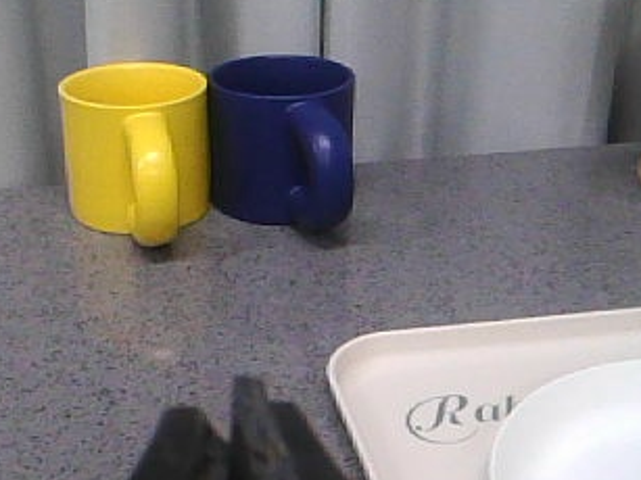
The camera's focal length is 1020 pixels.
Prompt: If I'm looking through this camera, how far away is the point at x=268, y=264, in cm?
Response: Approximately 56.7 centimeters.

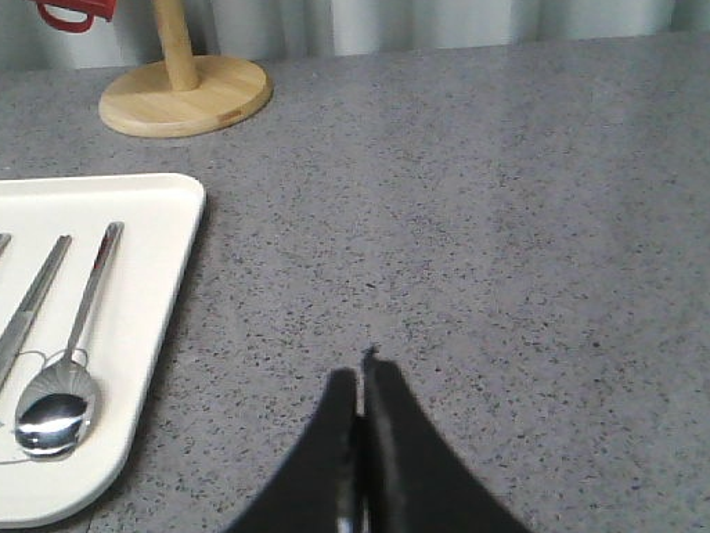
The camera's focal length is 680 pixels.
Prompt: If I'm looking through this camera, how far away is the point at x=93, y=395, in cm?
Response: Approximately 34.0 centimeters.

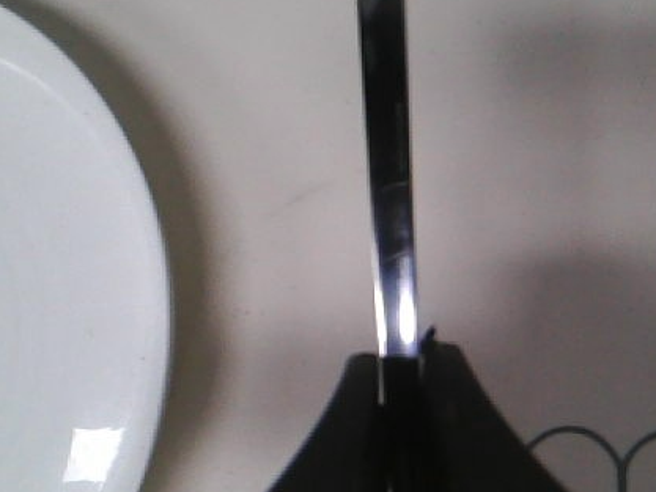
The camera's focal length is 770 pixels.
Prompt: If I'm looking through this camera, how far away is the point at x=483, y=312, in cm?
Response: Approximately 18.1 centimeters.

